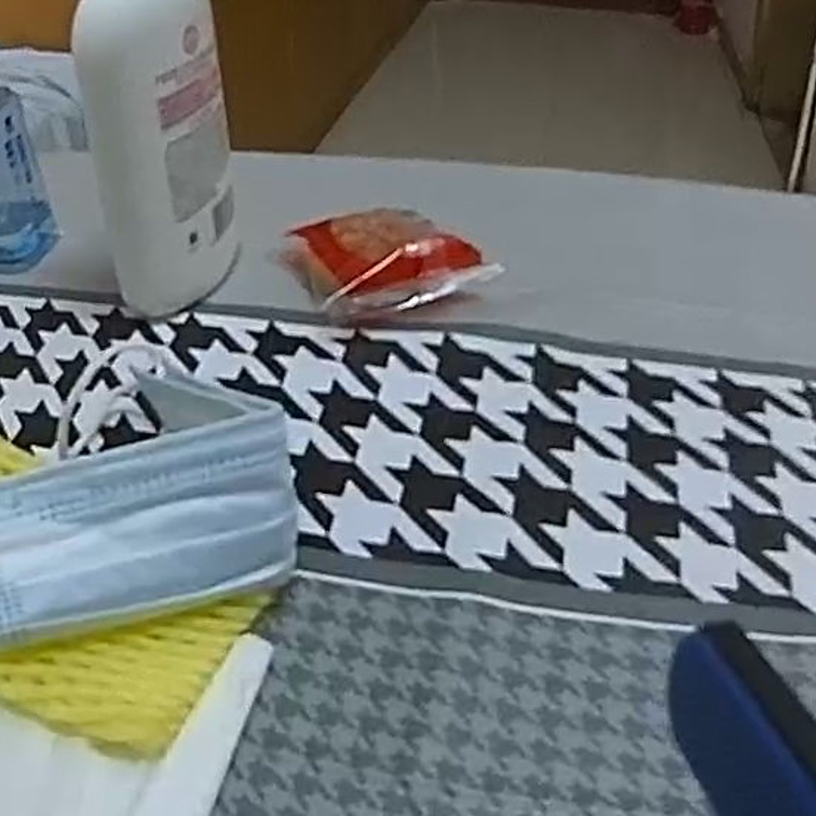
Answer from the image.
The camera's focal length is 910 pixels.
If you covered the half of the photo that does show the small blue spray bottle @ x=5, y=219, which half would stay visible, right or left? right
If a bug swapped left and right in a detector, which object would it wrongly call the left one, the red snack packet @ x=367, y=265 or the small blue spray bottle @ x=5, y=219? the red snack packet
